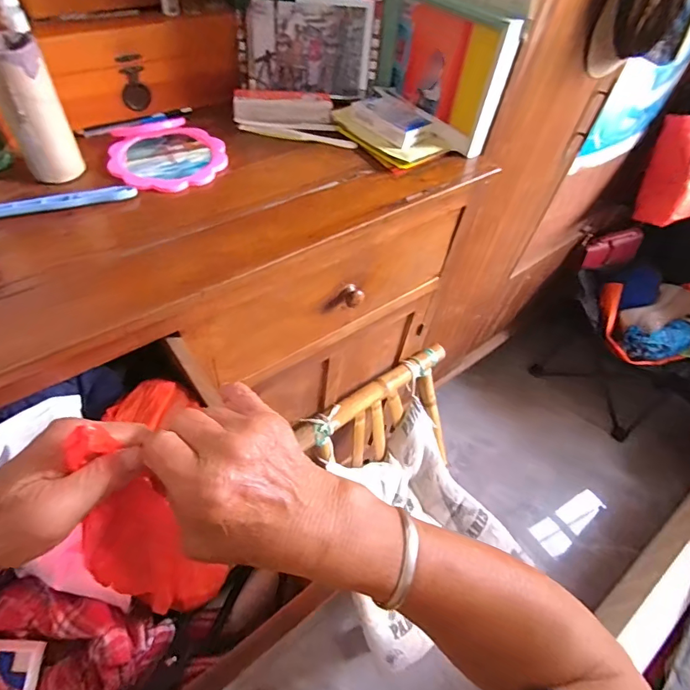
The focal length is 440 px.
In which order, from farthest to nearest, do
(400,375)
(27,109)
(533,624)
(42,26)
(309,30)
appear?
(400,375) > (309,30) > (42,26) > (27,109) > (533,624)

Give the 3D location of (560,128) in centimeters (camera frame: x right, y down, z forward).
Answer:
(37.3, -37.7, 76.0)

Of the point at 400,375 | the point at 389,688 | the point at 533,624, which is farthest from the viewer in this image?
the point at 389,688

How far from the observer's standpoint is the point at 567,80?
0.670 meters

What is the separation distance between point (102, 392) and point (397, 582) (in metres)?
0.396

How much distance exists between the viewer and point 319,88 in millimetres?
677

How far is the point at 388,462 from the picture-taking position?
1.050 metres

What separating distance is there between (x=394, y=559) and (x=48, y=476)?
197mm

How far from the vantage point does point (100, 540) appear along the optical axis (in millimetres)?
267

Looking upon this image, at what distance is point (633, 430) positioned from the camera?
1599mm

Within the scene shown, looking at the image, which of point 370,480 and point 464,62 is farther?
point 370,480

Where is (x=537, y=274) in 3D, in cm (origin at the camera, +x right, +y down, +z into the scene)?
(57.8, -21.5, 133.5)

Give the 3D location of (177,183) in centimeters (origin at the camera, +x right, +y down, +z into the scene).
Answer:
(-21.7, -20.8, 54.9)

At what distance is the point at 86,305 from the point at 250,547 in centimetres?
30.9

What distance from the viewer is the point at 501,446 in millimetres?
1573

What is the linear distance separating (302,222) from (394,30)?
1.237ft

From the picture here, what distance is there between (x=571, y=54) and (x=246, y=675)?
4.682ft

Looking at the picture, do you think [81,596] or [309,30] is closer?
[81,596]

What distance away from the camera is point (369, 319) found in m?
0.749

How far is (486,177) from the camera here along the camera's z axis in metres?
0.630

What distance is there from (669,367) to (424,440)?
3.074 ft

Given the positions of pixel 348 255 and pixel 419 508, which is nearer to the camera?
pixel 348 255

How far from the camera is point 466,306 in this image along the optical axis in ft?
3.630
